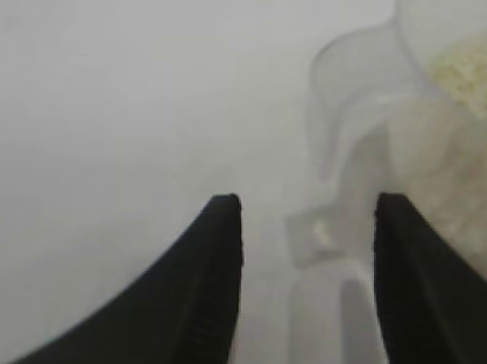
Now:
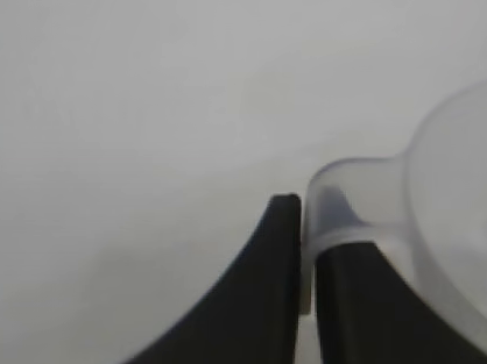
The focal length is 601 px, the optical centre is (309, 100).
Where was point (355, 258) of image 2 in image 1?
on the gripper
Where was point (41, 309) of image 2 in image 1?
[125, 75]
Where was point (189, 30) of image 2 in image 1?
out of view
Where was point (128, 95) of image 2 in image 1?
out of view
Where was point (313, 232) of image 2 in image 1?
on the gripper
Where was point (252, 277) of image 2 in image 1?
on the gripper
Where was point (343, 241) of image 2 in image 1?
on the gripper
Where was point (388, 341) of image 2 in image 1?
on the gripper
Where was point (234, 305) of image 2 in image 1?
on the gripper
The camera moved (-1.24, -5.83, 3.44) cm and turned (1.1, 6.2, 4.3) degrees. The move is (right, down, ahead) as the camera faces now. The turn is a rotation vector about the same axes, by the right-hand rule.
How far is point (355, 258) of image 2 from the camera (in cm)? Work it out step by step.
In image 1: it moves with the camera, so can't triangulate
Depth ≈ 9.4 cm
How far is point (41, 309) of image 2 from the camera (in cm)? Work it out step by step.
In image 1: (125, 75)
Lens distortion: small
Without the rotation = (125, 75) rotated by (-1.1, -6.2, -4.3) degrees = (50, 103)
Shift in y = 103 − 309 = -206 px
Pixels from centre = 103 − 100 = 3 px
Depth = (focal length × move down − pixels from centre × move ahead) ÷ shift = (601 × (-5.83) − 3 × 3.44) ÷ (-206) = (-3503.83 − 10.32) ÷ (-206) = -3514.15 ÷ (-206) = 17.1 cm
